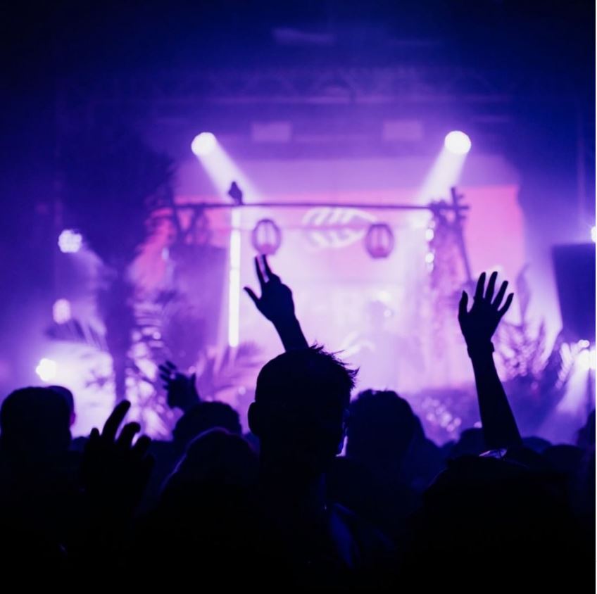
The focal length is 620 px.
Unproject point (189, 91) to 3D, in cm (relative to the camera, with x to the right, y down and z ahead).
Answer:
(-206, -390, 1175)

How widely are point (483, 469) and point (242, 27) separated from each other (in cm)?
1185

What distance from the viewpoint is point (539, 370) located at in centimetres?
920

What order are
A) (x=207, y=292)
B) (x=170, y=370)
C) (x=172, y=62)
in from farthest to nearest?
(x=172, y=62) → (x=207, y=292) → (x=170, y=370)

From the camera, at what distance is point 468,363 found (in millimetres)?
12633

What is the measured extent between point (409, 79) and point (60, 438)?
35.5ft

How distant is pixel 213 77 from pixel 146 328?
5.42 meters

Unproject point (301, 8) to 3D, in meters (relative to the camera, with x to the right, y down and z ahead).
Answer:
(0.06, -5.19, 11.16)

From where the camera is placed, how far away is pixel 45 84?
1177 centimetres

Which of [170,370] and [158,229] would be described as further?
[158,229]

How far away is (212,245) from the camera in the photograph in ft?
38.2

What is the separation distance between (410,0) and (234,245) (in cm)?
583

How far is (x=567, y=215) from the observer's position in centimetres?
1305

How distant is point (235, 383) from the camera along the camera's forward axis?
29.0 ft

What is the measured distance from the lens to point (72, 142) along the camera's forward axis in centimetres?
941

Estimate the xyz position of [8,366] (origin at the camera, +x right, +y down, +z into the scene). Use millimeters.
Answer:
(-5123, 1223, 10945)

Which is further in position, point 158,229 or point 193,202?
point 193,202

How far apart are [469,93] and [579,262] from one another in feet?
21.8

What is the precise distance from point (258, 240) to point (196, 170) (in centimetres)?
551

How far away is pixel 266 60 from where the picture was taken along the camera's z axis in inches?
506

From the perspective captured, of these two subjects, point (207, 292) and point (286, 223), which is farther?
point (286, 223)

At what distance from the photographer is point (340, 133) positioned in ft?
44.2

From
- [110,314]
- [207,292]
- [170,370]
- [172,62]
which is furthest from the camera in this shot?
[172,62]
